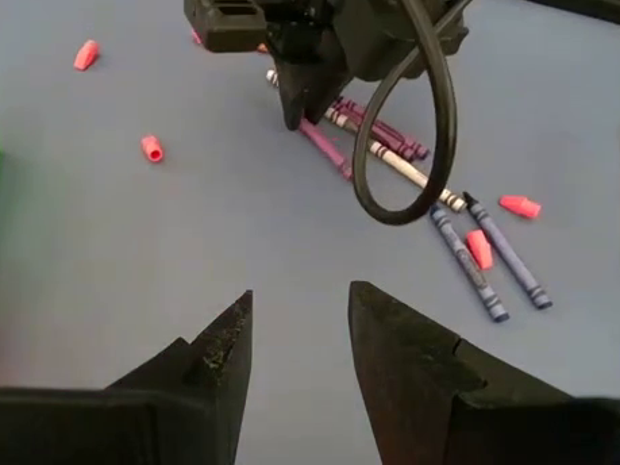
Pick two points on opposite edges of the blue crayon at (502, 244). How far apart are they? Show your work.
True size: about 9.1 cm
Endpoints: (465, 192), (546, 307)
Size in the image = sqrt((546 - 465)^2 + (307 - 192)^2) = 141 px
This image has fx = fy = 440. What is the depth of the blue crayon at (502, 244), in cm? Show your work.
Depth = focal length * true size / size in the image = 440 * 9.1 / 141 = 28.4 cm
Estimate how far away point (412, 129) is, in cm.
34.9
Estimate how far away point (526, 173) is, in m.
0.33
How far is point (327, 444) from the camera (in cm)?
22.9
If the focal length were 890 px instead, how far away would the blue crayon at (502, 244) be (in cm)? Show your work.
Depth = focal length * true size / size in the image = 890 * 9.1 / 141 = 57.4 cm
